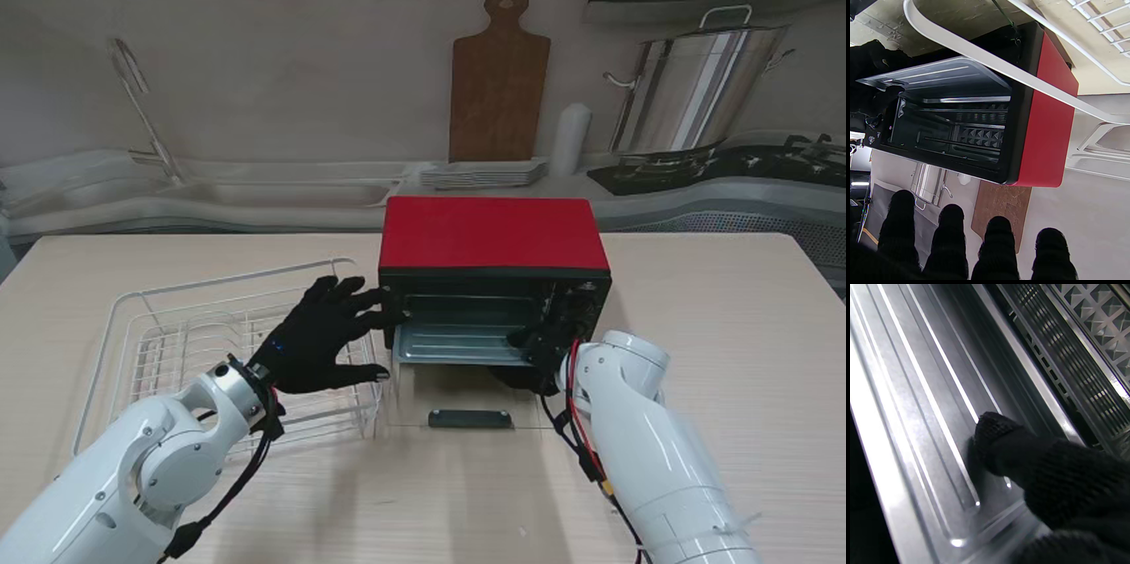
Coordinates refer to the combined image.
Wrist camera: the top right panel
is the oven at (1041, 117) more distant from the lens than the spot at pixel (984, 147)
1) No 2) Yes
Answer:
1) No
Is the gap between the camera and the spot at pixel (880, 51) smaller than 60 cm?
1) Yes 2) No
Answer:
1) Yes
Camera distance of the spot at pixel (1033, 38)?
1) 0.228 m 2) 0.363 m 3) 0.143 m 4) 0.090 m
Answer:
1) 0.228 m
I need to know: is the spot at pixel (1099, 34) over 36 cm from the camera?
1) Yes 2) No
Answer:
2) No
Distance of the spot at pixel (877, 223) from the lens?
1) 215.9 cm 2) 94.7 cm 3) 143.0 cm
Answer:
2) 94.7 cm
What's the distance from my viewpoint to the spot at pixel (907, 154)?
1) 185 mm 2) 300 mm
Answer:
2) 300 mm
